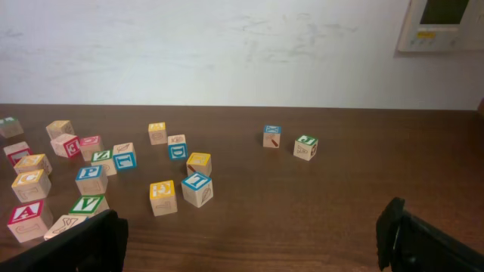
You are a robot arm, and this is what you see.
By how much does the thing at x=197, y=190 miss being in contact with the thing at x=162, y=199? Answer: Around 1.1 cm
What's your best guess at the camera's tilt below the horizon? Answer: Around 30°
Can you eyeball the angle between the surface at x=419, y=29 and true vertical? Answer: Around 1°
